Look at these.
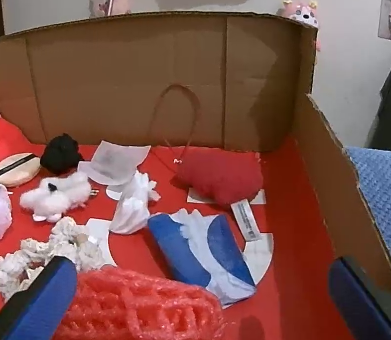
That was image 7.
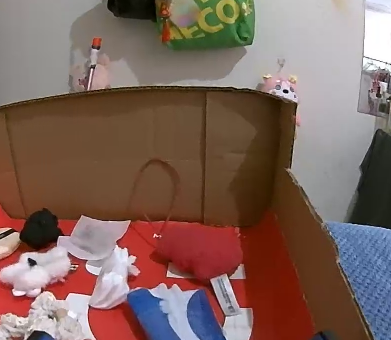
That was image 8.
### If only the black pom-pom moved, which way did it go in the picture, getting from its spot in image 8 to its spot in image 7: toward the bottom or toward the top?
toward the top

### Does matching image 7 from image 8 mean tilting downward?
yes

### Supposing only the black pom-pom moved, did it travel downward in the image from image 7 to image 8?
yes

